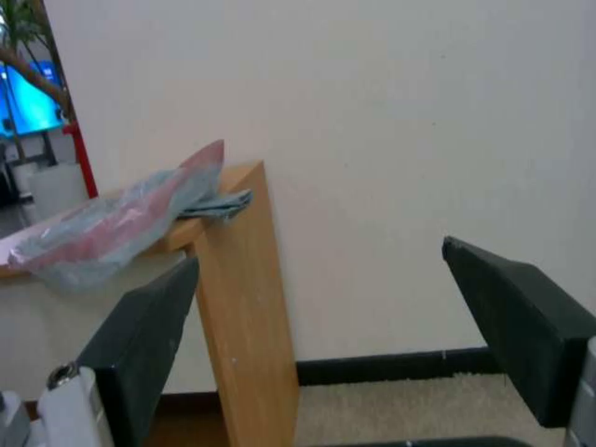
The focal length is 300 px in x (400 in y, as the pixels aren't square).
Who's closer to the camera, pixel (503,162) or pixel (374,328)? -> pixel (503,162)
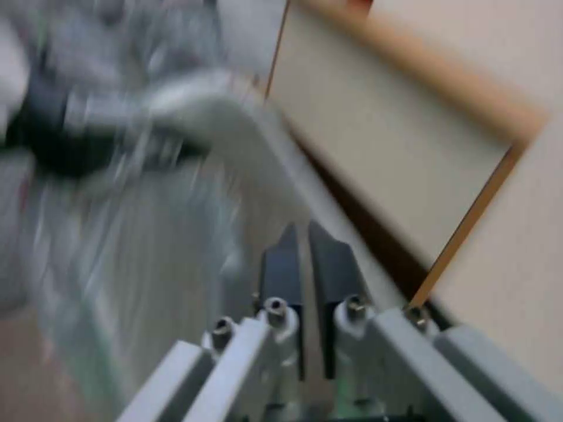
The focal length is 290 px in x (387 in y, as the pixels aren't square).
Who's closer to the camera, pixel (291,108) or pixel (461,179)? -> pixel (461,179)
